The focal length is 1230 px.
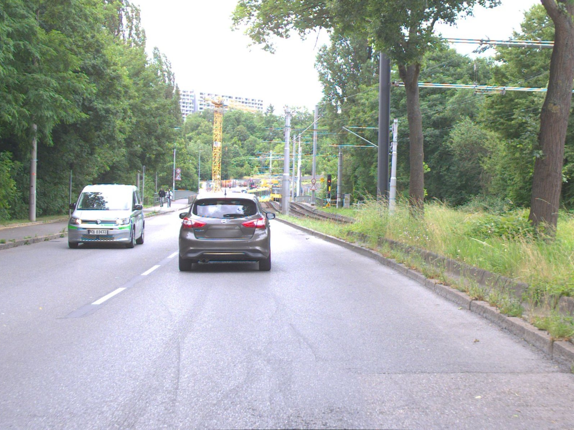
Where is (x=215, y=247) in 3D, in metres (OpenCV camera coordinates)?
(-1.31, 0.59, 22.45)

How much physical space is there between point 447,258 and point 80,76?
25.7 metres

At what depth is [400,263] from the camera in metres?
25.2

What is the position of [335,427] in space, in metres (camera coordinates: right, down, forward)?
(0.33, 1.40, 8.16)

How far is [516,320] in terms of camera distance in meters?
13.6

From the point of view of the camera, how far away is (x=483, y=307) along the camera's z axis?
15.6 metres

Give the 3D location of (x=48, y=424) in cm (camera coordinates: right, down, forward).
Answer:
(-154, 134, 794)

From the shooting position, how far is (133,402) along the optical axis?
29.2 feet

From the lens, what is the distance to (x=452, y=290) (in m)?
18.2

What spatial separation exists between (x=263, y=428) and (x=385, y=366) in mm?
3066

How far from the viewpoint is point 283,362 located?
36.5 ft

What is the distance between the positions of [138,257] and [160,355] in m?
17.5

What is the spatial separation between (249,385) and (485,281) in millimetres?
6858

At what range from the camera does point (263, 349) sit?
11930 millimetres

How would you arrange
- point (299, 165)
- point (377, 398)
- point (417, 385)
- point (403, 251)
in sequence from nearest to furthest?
1. point (377, 398)
2. point (417, 385)
3. point (403, 251)
4. point (299, 165)

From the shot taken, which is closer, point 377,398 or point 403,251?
point 377,398

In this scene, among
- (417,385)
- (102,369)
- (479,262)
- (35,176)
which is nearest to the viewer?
(417,385)

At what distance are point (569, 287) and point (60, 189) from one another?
4654cm

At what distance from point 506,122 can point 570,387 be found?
6056 cm

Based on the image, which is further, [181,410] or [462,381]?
[462,381]

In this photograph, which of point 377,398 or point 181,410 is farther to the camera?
point 377,398

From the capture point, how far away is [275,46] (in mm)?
34453

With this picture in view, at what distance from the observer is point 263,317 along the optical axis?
15147 millimetres
